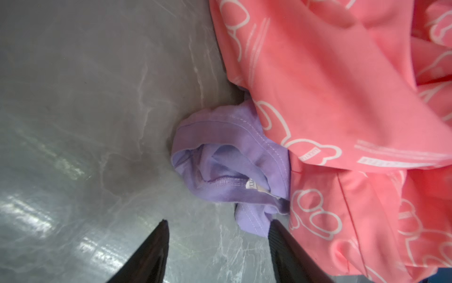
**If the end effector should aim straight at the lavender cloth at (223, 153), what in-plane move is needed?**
right: 0 centimeters and up: 2 centimeters

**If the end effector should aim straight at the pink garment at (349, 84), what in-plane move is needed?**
right: 7 centimeters and up: 7 centimeters

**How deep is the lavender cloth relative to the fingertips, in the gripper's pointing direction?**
5 centimeters

